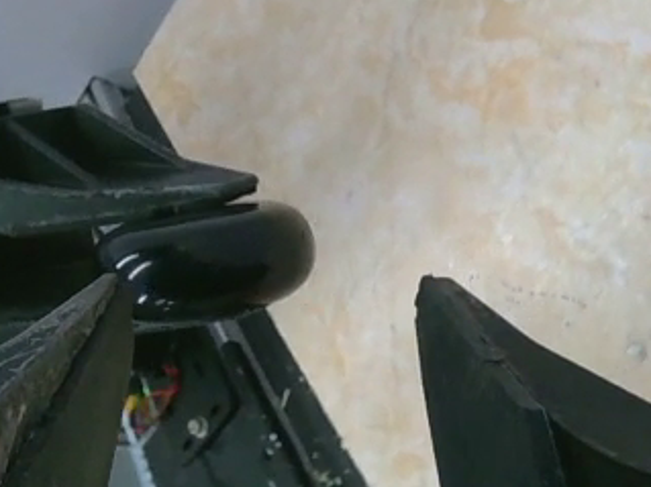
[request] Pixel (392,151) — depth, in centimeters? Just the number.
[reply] 49.5
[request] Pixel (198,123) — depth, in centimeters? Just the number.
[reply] 64.7
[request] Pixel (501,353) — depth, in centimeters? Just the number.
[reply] 10.5
